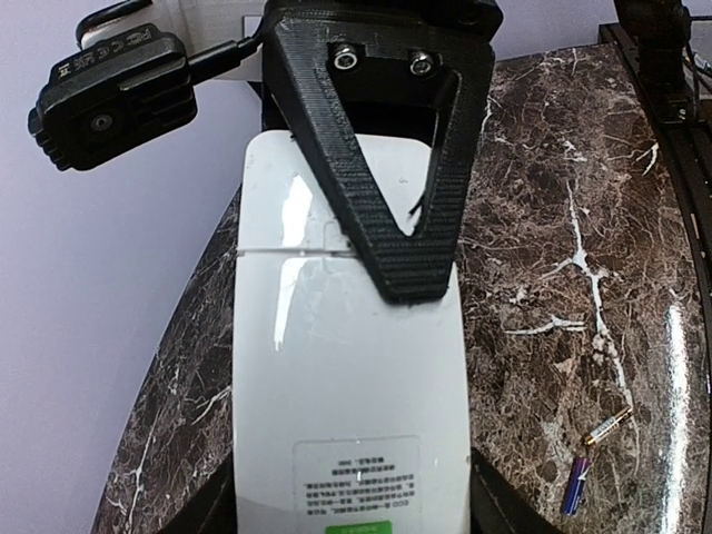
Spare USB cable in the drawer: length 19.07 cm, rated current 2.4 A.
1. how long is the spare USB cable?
19.07 cm
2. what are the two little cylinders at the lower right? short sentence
They look like two small batteries.
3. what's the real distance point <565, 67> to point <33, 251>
33.3 inches
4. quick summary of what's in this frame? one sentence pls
A glossy white device with a printed label is up close at a black gripper, above a dark brown marbled surface with two small batteries lying on it.
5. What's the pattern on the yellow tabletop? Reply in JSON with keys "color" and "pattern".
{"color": "dark brown, not yellow", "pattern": "marbled with pale veins"}
